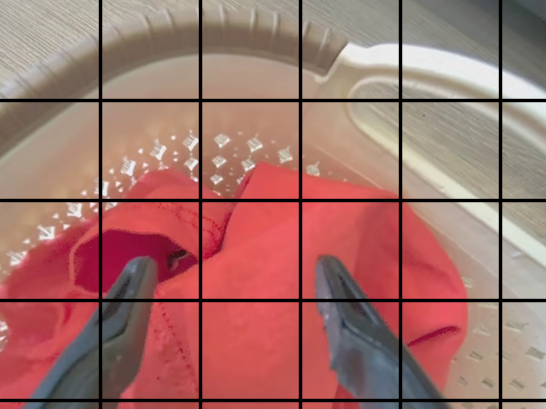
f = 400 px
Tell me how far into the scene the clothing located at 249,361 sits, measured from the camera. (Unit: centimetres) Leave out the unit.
11.3
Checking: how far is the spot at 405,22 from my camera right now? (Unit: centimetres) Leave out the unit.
34.6
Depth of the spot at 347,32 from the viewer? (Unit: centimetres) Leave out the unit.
33.0
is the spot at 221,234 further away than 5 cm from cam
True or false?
true
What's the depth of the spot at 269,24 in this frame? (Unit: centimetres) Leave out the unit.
11.0
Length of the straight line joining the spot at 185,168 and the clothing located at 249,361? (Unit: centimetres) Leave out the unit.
7.5
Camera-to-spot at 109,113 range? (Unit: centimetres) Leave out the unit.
11.3
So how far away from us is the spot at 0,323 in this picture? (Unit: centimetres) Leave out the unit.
13.1
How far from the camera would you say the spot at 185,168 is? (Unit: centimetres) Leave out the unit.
15.1
